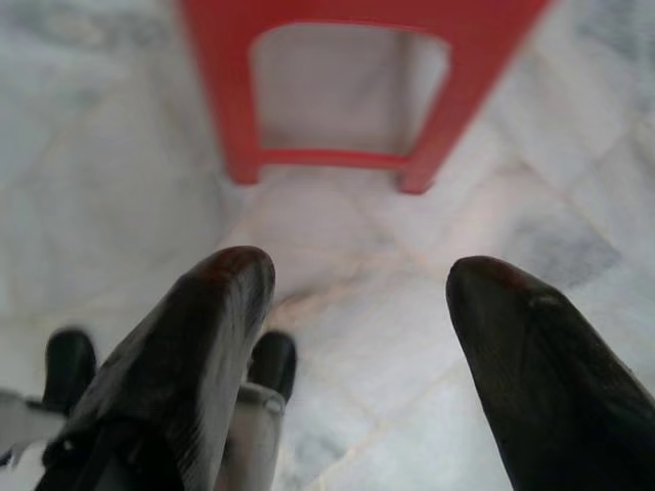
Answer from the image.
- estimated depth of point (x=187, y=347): 2.4 in
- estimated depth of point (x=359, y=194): 26.1 in
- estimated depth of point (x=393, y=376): 25.1 in
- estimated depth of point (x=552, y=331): 2.5 in
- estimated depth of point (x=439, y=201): 26.2 in
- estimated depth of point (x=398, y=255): 25.8 in
